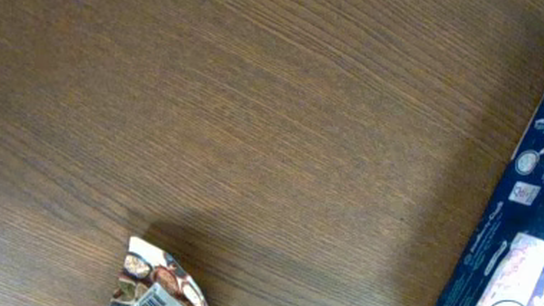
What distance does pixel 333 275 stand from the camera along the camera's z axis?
32.3 cm

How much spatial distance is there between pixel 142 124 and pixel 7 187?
93 millimetres

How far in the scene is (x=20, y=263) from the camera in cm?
30.3

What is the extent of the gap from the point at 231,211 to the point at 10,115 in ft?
0.488

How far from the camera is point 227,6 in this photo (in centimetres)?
30.7

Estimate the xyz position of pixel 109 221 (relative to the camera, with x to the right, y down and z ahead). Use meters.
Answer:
(-0.105, 0.045, 0.307)

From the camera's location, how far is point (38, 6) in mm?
297

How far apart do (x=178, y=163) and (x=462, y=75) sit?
0.204m

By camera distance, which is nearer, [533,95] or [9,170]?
[9,170]

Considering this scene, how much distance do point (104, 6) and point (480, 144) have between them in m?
0.267

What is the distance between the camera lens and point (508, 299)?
0.896 feet

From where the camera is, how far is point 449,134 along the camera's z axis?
1.067ft

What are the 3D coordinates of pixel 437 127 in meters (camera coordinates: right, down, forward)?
(0.117, -0.018, 0.324)

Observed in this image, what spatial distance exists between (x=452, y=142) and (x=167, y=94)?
0.198 meters

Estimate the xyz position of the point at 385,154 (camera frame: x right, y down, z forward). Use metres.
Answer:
(0.079, 0.001, 0.322)

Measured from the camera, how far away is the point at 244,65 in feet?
1.017

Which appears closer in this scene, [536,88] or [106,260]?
[106,260]

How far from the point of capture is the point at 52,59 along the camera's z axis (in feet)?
0.983

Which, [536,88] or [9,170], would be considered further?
[536,88]

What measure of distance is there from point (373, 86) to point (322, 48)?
44 millimetres

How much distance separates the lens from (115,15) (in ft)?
0.990
